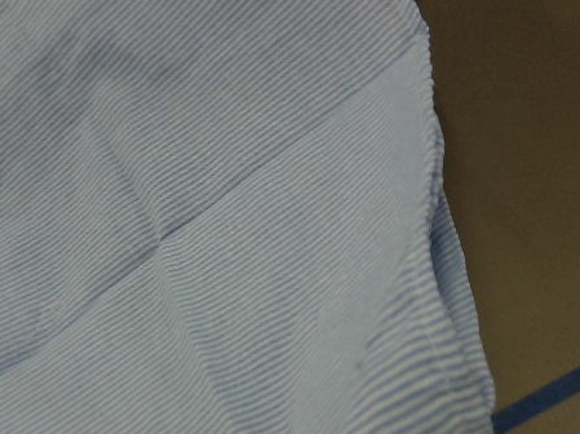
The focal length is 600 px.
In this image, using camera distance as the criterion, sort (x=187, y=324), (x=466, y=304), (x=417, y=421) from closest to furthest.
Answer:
(x=417, y=421) < (x=466, y=304) < (x=187, y=324)

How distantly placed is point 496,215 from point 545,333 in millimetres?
54

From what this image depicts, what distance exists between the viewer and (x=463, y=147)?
0.248m

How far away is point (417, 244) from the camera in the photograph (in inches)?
7.26

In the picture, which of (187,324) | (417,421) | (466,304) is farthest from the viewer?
(187,324)

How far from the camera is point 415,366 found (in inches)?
6.31

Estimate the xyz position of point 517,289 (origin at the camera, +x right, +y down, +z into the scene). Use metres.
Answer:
(0.094, 0.030, 0.249)

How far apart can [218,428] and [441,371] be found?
9.7 cm

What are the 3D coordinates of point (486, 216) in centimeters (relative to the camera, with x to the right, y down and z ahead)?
(8.1, 0.0, 24.9)

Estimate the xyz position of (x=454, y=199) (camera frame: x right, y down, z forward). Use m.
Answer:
(0.068, -0.007, 0.250)

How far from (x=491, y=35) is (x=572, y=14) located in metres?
0.030

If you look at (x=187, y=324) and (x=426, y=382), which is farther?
(x=187, y=324)

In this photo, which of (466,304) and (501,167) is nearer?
(466,304)

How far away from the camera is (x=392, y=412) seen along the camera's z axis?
158 mm

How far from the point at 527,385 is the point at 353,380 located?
4.61 inches

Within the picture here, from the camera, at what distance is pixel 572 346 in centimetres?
24.7

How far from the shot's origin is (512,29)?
241mm

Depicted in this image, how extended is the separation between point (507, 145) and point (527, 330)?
7.7cm

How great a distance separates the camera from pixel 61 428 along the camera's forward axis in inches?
9.41

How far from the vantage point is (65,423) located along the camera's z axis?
0.785 feet

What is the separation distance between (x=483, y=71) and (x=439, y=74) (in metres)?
0.017

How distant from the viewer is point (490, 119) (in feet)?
0.805

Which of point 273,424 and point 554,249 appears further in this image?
point 554,249
